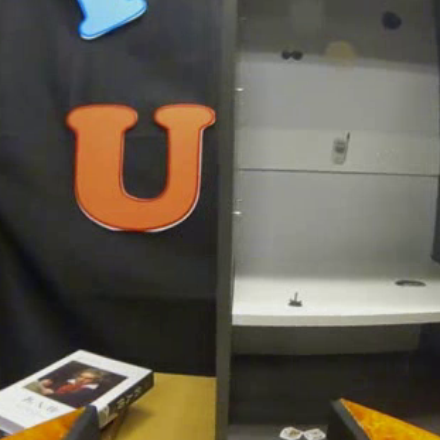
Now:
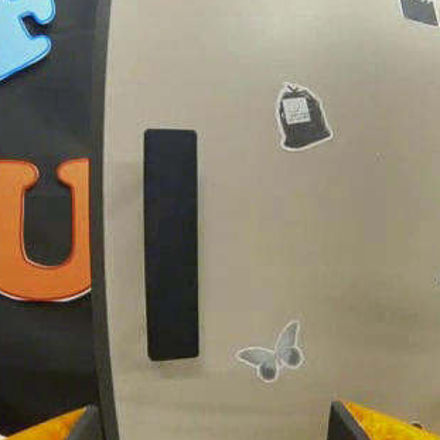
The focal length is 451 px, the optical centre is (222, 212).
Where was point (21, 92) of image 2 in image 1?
[120, 46]
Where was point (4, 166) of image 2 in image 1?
[106, 110]
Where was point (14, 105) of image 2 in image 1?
[114, 57]
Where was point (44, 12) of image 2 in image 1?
out of view
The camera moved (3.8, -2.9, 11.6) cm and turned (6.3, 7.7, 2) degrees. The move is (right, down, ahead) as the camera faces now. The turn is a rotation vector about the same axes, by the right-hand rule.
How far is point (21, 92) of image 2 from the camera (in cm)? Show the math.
In image 1: (120, 46)
Lens distortion: too large to triangulate
Depth by eye ~ 79.9 cm
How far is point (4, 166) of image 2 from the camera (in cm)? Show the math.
In image 1: (106, 110)
Lens distortion: too large to triangulate
Depth by eye ~ 78.1 cm
